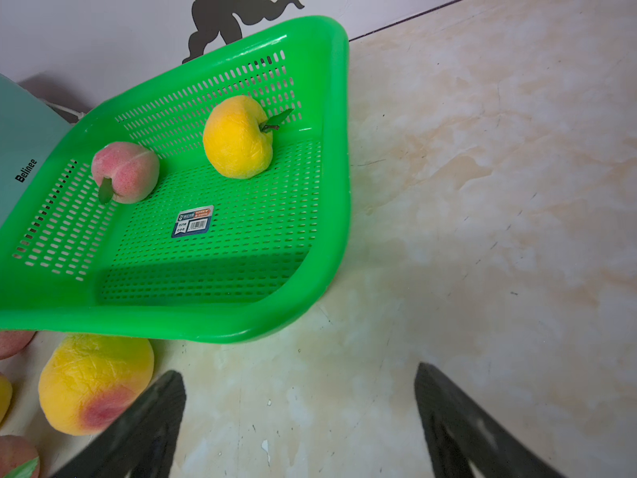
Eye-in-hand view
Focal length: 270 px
**Which image half, right or left, should the arm drop a lid in so it is on the other side from the pink peach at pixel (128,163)?**
right

**Gust hitting the pink peach on its centre-facing side: would it move left or right in the photo?**
left

